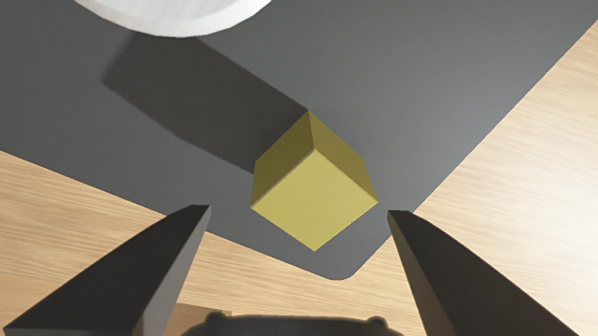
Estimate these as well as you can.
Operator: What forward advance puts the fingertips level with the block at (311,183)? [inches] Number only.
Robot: 1.2
